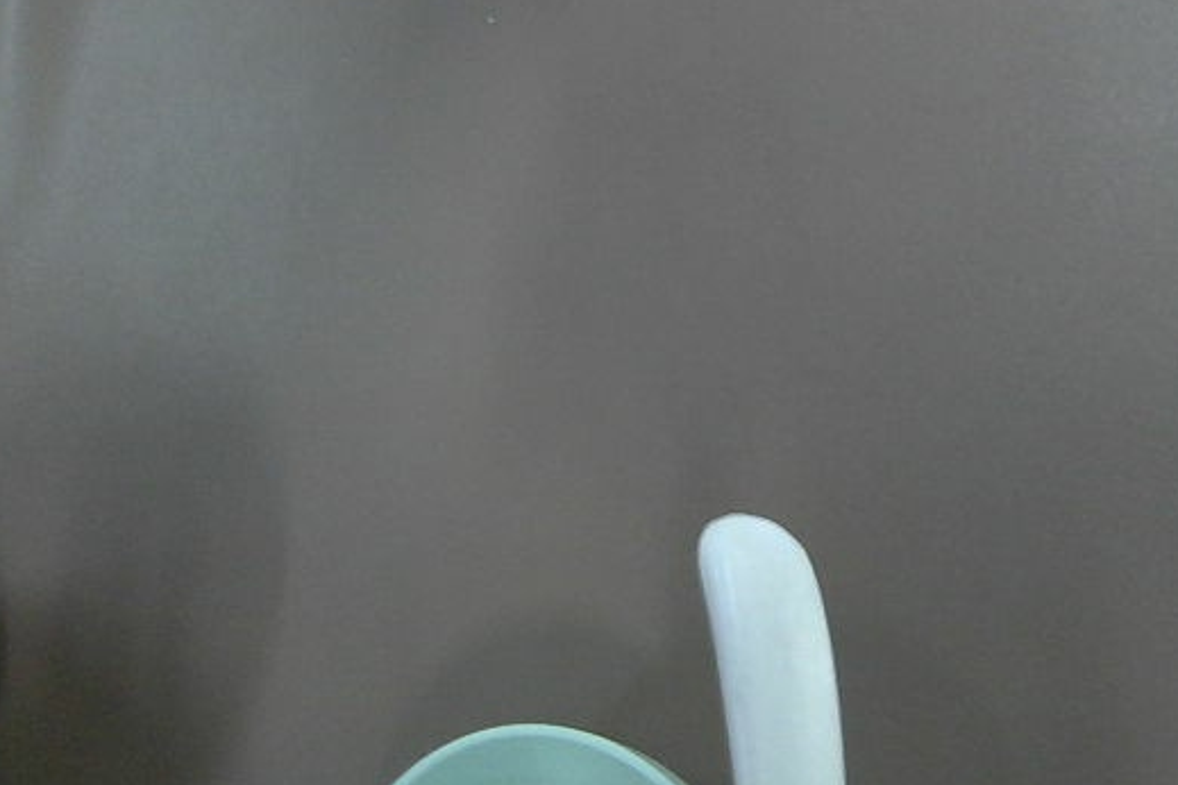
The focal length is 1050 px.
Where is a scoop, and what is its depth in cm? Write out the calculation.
Pixel: (763, 600)
Edge pixels: (724, 705), (837, 689)
Apparent span = √((837 − 724)² + (705 − 689)²) = 114 px
Physical span ≈ 1.5 cm
Distance from the camera = focal length × physical span ÷ apparent span = 1050 × 1.5 ÷ 114 = 13.8 cm
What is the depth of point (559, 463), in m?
0.38
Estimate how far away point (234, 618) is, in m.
0.40
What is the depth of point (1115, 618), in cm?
30.8
